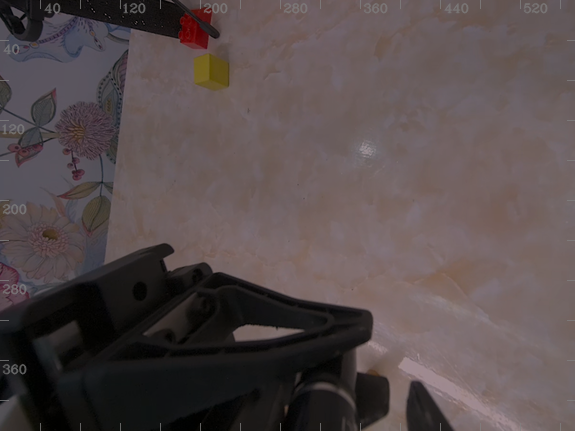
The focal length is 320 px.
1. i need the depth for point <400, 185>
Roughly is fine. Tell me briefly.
Measured from the camera, point <400, 185> is 11 inches away.
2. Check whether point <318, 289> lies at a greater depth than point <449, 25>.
yes
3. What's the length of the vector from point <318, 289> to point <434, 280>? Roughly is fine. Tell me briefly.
Point <318, 289> and point <434, 280> are 5 inches apart.
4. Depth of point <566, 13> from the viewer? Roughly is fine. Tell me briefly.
Point <566, 13> lies at roughly 8 inches from the camera.
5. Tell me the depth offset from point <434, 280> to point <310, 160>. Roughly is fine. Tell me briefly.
With point <434, 280> set to zero depth, point <310, 160> sits at 3 inches.
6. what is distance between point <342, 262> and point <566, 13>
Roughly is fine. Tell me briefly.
distance from point <342, 262> to point <566, 13> is roughly 10 inches
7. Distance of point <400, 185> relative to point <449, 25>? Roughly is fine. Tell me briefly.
The estimated distance from point <400, 185> to point <449, 25> is 5 inches.
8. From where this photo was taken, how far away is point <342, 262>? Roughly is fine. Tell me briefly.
The depth of point <342, 262> is 12 inches.
